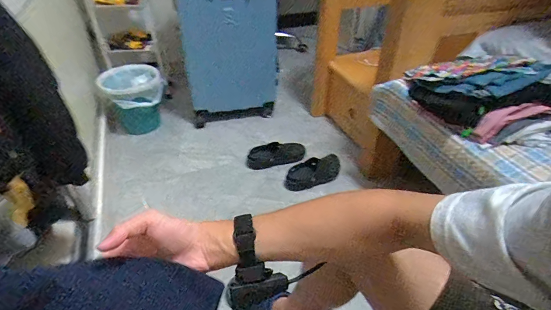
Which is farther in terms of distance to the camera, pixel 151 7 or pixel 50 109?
pixel 151 7

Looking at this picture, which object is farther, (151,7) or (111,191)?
(151,7)

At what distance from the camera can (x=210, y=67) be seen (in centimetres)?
159.6

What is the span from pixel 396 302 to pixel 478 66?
0.728m

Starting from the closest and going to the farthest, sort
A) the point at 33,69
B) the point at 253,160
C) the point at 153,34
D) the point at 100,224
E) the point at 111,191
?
the point at 33,69 < the point at 100,224 < the point at 111,191 < the point at 253,160 < the point at 153,34

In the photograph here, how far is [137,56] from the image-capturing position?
1.702m

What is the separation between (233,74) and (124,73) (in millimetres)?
497

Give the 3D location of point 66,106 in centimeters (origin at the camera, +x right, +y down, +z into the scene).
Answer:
(-45.5, -10.6, 73.6)

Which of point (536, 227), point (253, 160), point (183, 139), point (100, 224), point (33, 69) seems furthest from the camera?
point (183, 139)

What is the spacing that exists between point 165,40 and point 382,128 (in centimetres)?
117.8

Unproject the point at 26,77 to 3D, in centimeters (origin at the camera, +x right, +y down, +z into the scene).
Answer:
(-50.4, -15.7, 68.5)

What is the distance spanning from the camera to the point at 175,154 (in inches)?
55.50

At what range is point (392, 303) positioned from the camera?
0.504 m

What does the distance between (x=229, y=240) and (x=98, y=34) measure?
5.204ft

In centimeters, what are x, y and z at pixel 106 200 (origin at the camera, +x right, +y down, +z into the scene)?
(-57.1, 15.3, 114.0)

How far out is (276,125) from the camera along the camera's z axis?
5.040 ft

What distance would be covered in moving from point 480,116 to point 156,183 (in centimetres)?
111.9

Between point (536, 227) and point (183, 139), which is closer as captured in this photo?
point (536, 227)

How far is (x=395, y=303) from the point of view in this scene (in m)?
0.501

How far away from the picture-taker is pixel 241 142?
1486mm

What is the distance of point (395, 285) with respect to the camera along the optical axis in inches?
19.47

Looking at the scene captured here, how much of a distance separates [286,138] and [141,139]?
2.129 feet

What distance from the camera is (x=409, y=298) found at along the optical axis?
0.488m
